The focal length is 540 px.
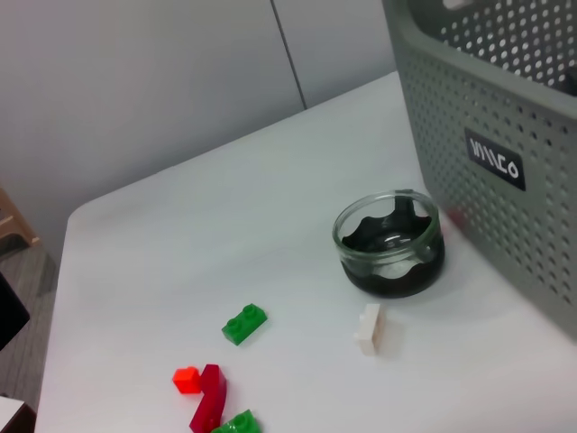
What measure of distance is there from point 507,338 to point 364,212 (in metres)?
0.134

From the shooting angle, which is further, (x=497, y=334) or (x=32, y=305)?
(x=32, y=305)

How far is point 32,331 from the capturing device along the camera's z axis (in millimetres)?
1847

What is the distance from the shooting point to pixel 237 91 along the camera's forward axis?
2.232 feet

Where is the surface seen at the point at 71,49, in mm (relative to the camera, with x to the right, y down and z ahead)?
(-245, -188, 608)

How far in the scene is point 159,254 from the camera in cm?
53.0

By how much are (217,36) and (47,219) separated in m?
0.318

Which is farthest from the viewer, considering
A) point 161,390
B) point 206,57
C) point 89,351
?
point 206,57

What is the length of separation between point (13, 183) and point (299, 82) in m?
0.372

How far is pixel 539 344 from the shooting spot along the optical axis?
0.320 m

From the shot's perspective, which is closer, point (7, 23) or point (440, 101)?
point (440, 101)

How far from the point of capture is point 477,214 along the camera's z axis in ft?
1.162

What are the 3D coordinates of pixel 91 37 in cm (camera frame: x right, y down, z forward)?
(-22.2, -20.0, 60.6)

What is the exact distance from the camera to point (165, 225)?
0.572 metres

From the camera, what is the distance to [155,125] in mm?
677

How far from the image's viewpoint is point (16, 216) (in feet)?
7.438

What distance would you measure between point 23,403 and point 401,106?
2.031ft

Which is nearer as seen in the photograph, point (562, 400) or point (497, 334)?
point (562, 400)

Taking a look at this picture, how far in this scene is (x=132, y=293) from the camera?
0.492 m

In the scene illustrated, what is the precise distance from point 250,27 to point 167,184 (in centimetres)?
20.9

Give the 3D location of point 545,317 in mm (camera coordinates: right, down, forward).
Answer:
(152, 59, 332)

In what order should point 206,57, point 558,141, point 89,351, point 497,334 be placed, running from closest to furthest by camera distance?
point 558,141, point 497,334, point 89,351, point 206,57

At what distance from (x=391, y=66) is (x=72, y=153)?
41.8 cm
